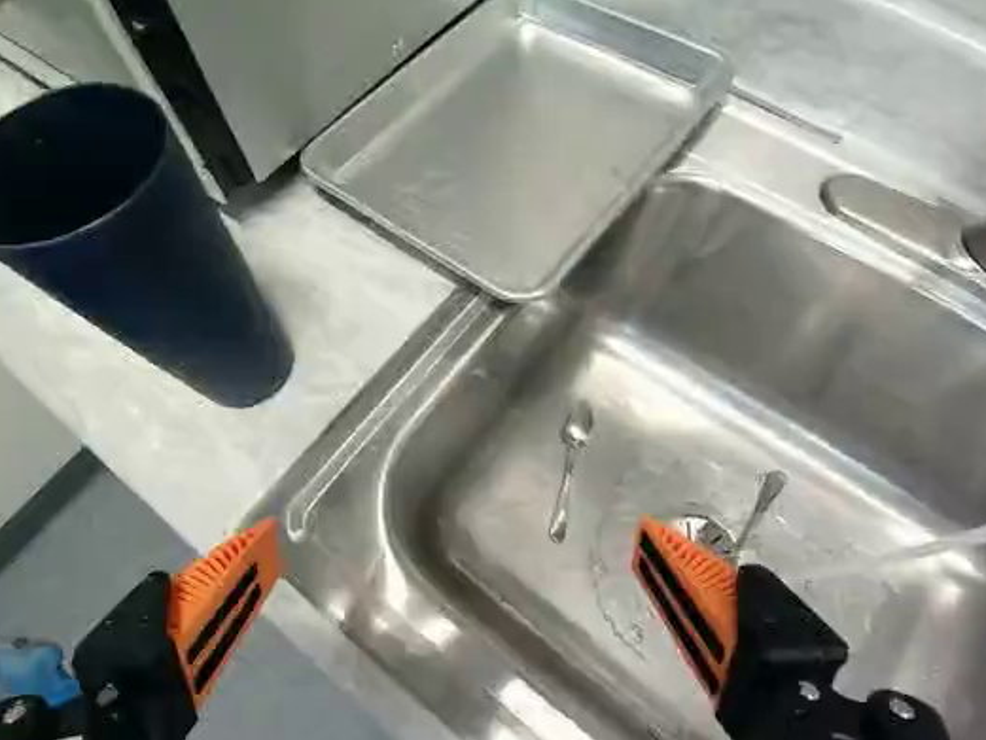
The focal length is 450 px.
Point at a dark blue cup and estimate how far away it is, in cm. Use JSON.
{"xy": [180, 284], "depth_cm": 19.8}
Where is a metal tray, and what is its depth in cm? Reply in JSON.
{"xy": [530, 133], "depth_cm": 39.5}
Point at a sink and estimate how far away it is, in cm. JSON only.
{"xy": [814, 332], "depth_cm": 41.3}
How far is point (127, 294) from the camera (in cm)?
18.9
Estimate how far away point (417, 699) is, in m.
0.260
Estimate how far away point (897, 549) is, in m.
0.462
